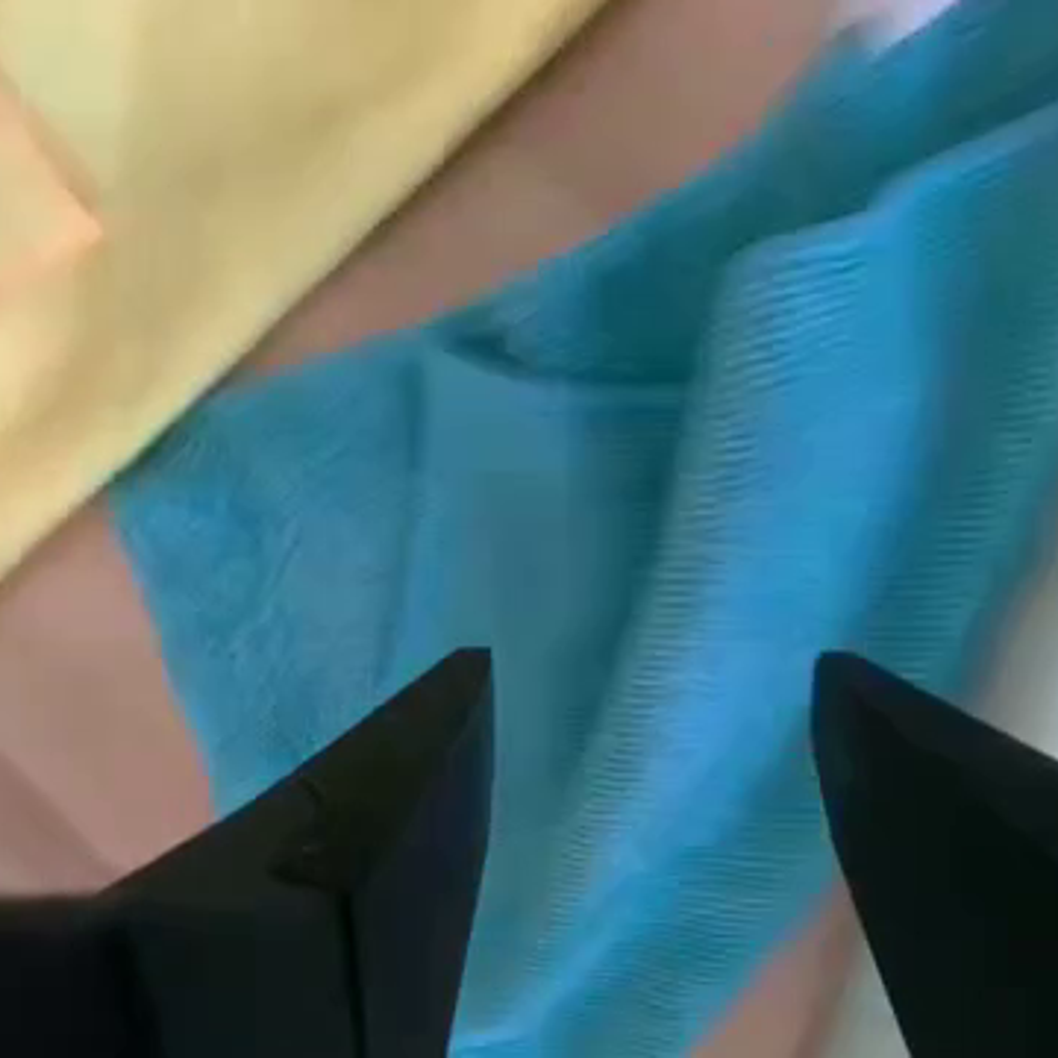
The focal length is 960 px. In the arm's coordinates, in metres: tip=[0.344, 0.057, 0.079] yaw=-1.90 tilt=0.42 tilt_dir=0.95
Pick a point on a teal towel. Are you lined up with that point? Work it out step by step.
Teal towel: at (692, 468)
Going straight down, the gripper lands at: (787, 558)
Gap right in the picture ≈ -0.016 m
Gap up in the picture ≈ 0.016 m
Picture right, in the arm's axes = (cos(yaw), sin(yaw)) = (cos(-1.90), sin(-1.90)) = (-0.323, -0.946)
Picture up, in the arm's axes = (-sin(yaw), cos(yaw)) = (0.946, -0.323)
Move = gap right * picture right + gap up * picture up = -0.016 * (-0.323, -0.946) + 0.016 * (0.946, -0.323) = (0.020, 0.010) m
New position = tip + move = (0.344, 0.057) + (0.020, 0.010) = (0.364, 0.067) m
Length of the move = sqrt(0.020^2 + 0.010^2) = 0.022 m
Lined up (within 0.02 m)? 0.022 >= 0.02, so no
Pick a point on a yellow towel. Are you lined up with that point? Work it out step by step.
Yellow towel: at (45, 186)
Going straight down, the gripper lands at: (787, 558)
Gap right in the picture ≈ -0.167 m
Gap up in the picture ≈ 0.067 m
Picture right, in the arm's axes = (cos(yaw), sin(yaw)) = (cos(-1.90), sin(-1.90)) = (-0.323, -0.946)
Picture up, in the arm's axes = (-sin(yaw), cos(yaw)) = (0.946, -0.323)
Move = gap right * picture right + gap up * picture up = -0.167 * (-0.323, -0.946) + 0.067 * (0.946, -0.323) = (0.117, 0.136) m
New position = tip + move = (0.344, 0.057) + (0.117, 0.136) = (0.461, 0.193) m
Length of the move = sqrt(0.117^2 + 0.136^2) = 0.179 m
Lined up (within 0.02 m)? 0.179 >= 0.02, so no
